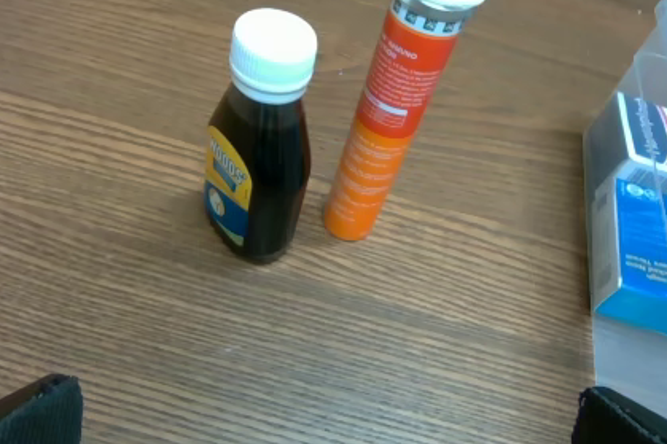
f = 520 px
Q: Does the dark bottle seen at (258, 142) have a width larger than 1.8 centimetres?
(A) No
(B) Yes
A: (B)
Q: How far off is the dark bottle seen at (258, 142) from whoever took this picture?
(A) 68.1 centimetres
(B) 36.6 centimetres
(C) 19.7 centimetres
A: (C)
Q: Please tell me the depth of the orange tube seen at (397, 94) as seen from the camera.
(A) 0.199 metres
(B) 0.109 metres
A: (A)
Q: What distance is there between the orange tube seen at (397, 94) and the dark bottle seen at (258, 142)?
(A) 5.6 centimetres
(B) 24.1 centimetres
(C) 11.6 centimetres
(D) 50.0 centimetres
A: (A)
